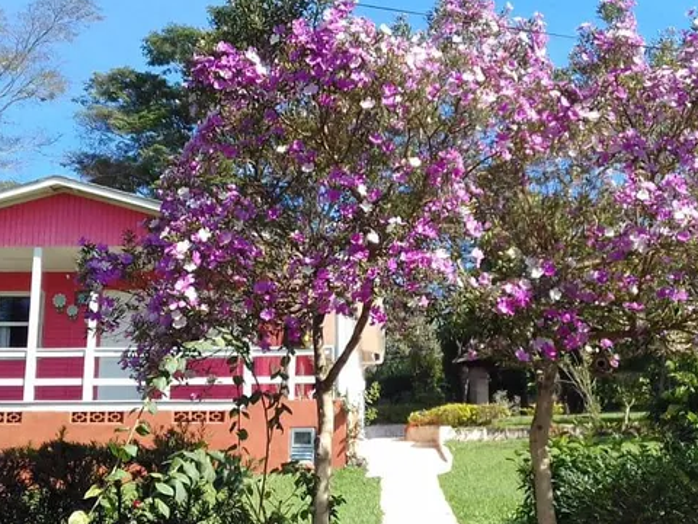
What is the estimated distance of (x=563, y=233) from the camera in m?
5.78

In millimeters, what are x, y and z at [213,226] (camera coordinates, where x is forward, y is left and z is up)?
(5426, 808, 213)

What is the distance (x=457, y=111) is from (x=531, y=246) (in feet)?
3.30

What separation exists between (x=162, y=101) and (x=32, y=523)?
96.4ft

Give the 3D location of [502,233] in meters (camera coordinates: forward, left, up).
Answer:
(5.88, -1.01, 0.19)

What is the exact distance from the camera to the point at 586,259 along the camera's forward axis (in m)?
5.61

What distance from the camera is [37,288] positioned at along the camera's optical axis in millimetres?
14892

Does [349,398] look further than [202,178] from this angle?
Yes

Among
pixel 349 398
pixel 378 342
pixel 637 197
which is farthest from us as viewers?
pixel 378 342

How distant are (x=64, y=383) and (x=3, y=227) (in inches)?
113

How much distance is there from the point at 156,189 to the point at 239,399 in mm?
1619

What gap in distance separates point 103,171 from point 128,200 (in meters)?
20.5

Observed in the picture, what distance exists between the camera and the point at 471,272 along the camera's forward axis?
576 cm

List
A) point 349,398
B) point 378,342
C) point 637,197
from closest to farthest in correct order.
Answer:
point 637,197, point 349,398, point 378,342

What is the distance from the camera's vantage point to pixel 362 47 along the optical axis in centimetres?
540

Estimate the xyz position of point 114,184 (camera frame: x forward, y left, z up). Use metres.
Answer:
(34.44, 8.81, 2.93)

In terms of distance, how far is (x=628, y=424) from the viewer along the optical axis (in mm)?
17905

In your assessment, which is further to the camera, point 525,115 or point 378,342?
point 378,342

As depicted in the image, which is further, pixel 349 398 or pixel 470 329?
pixel 349 398

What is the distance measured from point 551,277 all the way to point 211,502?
2439 millimetres

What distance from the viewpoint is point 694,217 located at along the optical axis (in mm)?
5234

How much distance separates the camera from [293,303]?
5.71m

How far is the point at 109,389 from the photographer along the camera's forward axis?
17.1 metres
